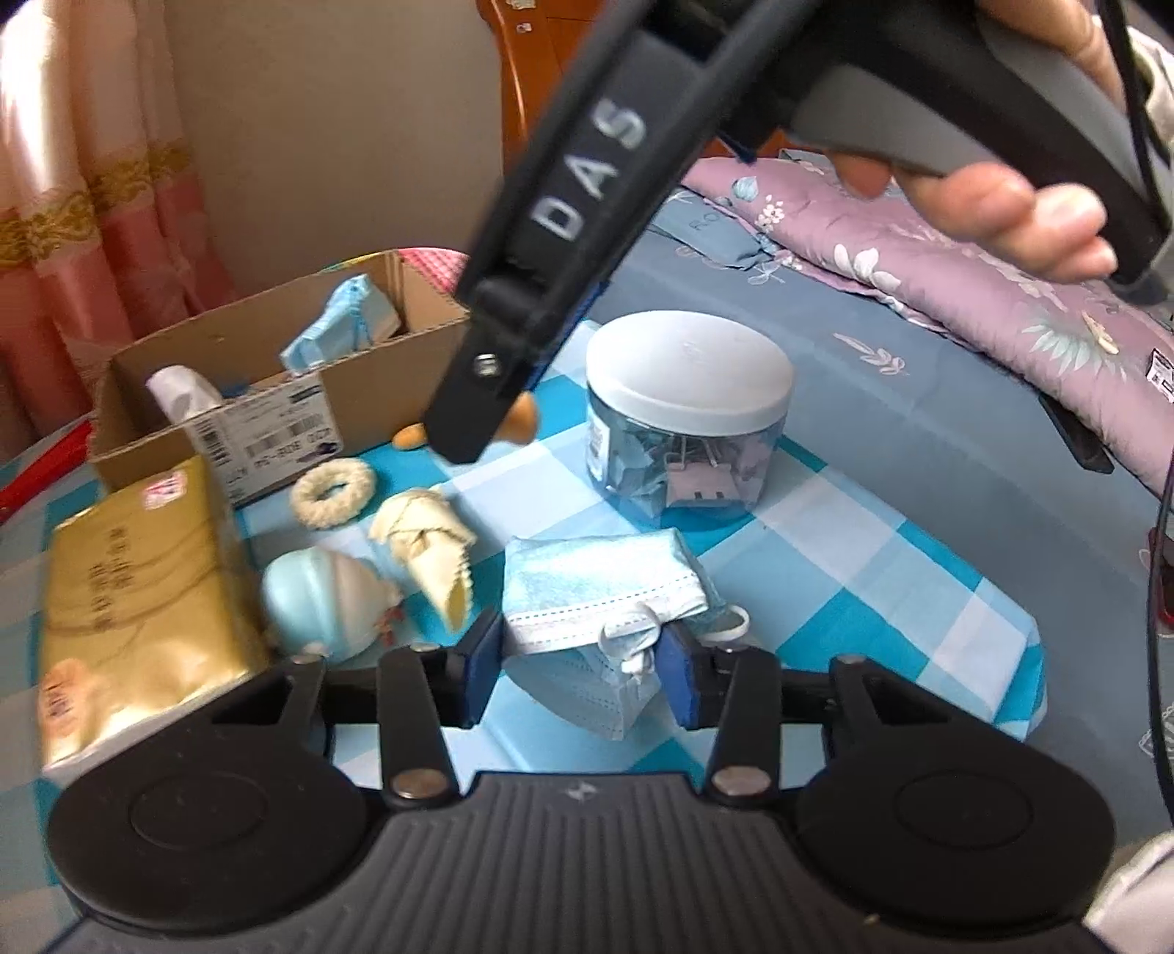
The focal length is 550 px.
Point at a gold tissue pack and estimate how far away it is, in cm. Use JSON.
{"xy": [152, 617], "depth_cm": 13.9}
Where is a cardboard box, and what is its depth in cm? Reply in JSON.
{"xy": [348, 405], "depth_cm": 27.2}
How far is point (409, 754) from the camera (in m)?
0.065
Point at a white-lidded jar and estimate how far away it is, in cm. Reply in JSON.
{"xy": [687, 392], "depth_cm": 22.0}
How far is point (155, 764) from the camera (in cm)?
4.9
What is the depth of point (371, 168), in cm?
94.2
